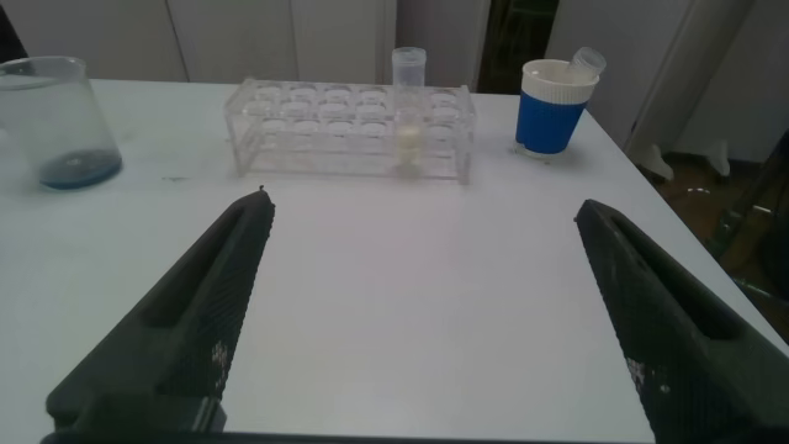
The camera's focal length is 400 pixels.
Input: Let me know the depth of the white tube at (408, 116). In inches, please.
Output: around 15.2 inches
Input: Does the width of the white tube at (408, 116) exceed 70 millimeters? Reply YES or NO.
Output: NO
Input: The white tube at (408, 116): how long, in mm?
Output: around 124 millimeters
